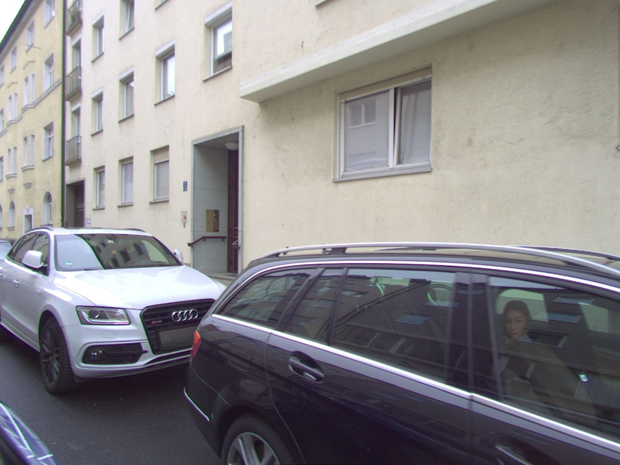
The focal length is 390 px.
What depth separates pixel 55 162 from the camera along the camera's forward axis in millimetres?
18543

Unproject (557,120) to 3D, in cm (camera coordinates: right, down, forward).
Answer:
(294, -129, 450)

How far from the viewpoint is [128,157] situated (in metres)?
12.9

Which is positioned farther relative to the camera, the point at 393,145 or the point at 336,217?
the point at 336,217

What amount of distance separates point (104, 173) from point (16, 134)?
14.0m

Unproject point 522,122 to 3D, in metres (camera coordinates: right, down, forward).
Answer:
(2.67, -1.34, 4.78)

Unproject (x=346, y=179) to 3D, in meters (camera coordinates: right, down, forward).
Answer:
(0.64, -0.89, 6.61)

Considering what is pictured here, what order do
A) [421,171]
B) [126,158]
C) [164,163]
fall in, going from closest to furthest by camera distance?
[421,171]
[164,163]
[126,158]

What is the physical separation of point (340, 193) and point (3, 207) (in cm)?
2933

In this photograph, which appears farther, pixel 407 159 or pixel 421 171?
pixel 407 159

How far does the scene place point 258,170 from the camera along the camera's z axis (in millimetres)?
8294

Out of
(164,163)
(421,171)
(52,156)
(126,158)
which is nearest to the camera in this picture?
(421,171)

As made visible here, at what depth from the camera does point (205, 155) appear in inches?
400

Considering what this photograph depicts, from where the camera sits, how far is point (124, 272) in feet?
14.3

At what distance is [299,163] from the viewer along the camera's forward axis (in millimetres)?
7431

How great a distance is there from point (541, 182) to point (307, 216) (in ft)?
12.8

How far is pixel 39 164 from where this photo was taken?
67.5ft

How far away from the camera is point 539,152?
458 centimetres

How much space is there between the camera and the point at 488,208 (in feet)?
16.5

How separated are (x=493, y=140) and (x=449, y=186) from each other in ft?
2.63

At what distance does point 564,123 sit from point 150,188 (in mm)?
10674

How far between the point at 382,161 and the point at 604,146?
3.03m
